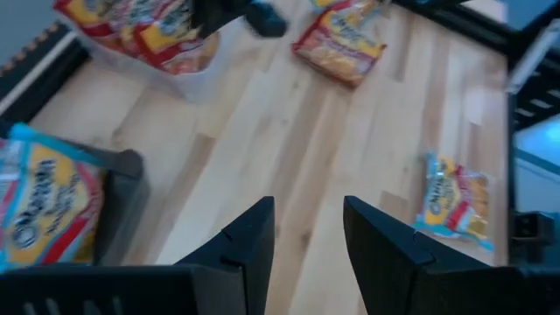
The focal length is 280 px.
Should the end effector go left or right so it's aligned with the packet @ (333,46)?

right

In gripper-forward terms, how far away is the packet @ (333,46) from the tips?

17.1 in

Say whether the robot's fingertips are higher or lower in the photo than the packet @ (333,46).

lower

